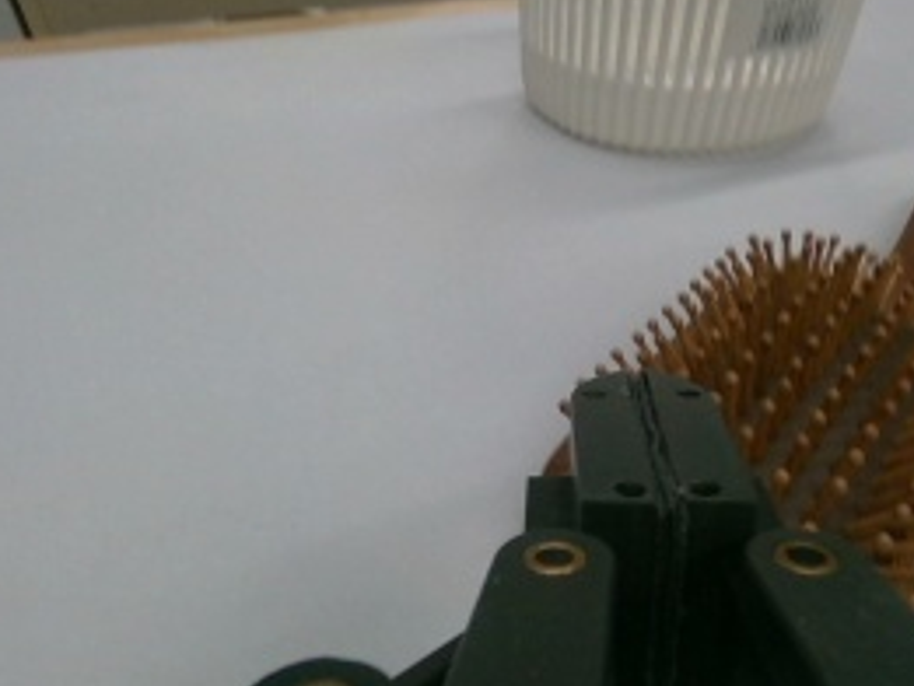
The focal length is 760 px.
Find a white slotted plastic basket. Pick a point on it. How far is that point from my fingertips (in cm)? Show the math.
Where the fingertips would meet: at (627, 436), depth ~ 11.2 cm
White slotted plastic basket: at (677, 61), depth ~ 29.1 cm
Ahead = object depth - fingertip depth = 29.1 - 11.2 = 17.9 cm
Right of the fingertips ~ 3.6 cm
Down from the fingertips ~ -13.4 cm
Total distance = sqrt(ahead**2 + right**2 + down**2) = sqrt(17.9**2 + 3.6**2 + (-13.4)**2) = 22.6 cm
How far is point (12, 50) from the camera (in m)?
0.399
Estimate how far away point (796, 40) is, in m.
0.299
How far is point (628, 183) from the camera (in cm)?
30.4
